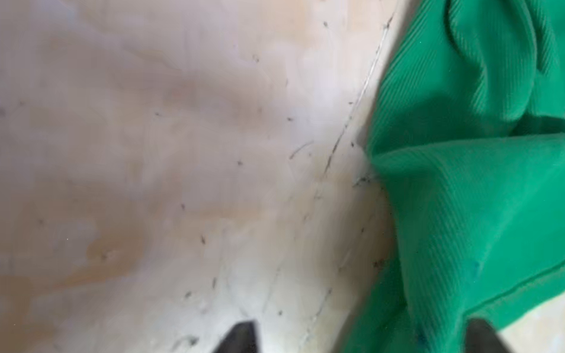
depth order pixel x=119, y=212 vs pixel x=559, y=231 - farther	pixel x=559, y=231
range pixel x=187, y=190 to pixel x=119, y=212	2 centimeters
estimated 3D distance, pixel x=73, y=233 to pixel x=317, y=23	9 centimeters
measured depth of pixel x=317, y=23	14 centimeters
camera depth of pixel x=73, y=233	12 centimeters
